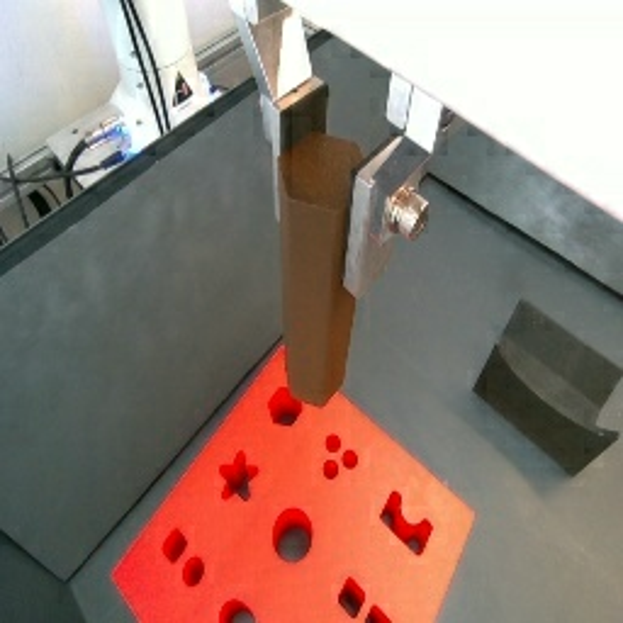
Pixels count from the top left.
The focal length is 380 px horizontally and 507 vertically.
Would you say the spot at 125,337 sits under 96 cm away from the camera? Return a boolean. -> true
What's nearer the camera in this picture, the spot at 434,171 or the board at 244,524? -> the board at 244,524
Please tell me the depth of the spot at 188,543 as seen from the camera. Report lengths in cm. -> approximately 33.7 cm
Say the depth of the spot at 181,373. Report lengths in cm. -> approximately 42.4 cm
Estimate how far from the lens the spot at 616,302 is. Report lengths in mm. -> approximately 511 mm
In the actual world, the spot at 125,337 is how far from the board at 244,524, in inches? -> approximately 7.4 in
